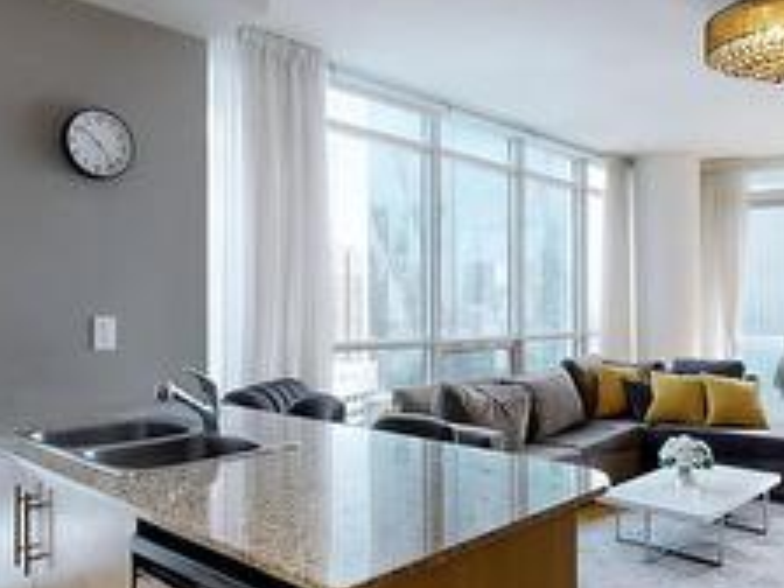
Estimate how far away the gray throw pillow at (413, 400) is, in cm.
449.6
